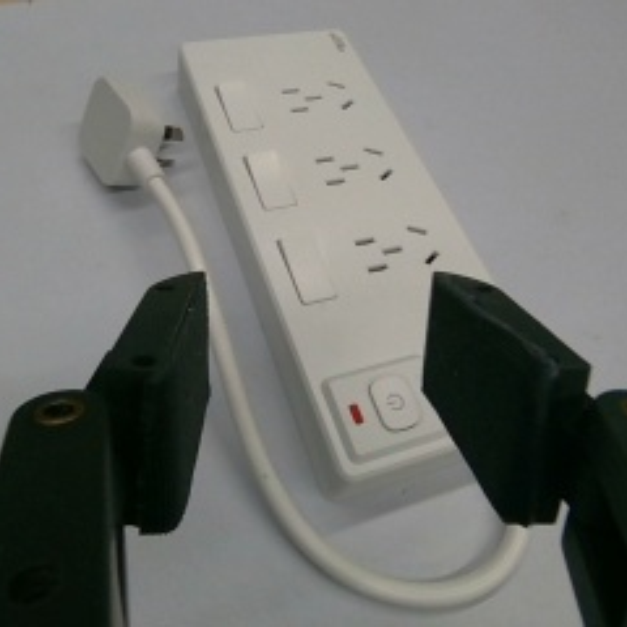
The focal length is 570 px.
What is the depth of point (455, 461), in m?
0.190
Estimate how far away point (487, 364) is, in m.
0.090
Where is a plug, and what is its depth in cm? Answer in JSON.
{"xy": [124, 129], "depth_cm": 22.5}
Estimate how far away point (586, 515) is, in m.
0.074
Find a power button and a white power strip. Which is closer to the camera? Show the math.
Power button: pixel (393, 398), depth: about 18.6 cm
White power strip: pixel (343, 228), depth: about 22.3 cm
Compare the depths: 18.6 < 22.3
Closer: power button
